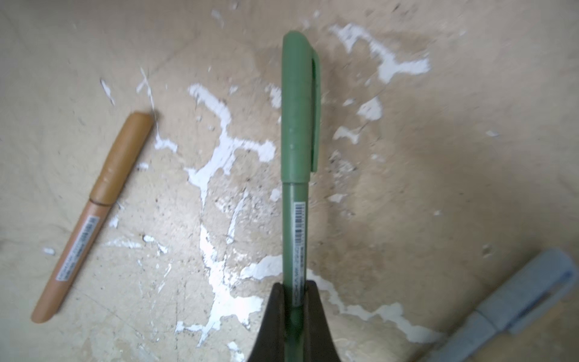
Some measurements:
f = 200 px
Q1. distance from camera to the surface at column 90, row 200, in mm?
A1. 124 mm

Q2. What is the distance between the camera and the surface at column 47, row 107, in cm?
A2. 13.9 cm

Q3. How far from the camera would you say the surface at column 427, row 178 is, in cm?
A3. 13.1 cm

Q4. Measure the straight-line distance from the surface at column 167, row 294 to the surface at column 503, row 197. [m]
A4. 0.224 m

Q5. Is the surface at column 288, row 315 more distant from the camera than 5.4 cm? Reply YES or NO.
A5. YES

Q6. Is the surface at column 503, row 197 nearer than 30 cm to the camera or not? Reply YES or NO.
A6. YES

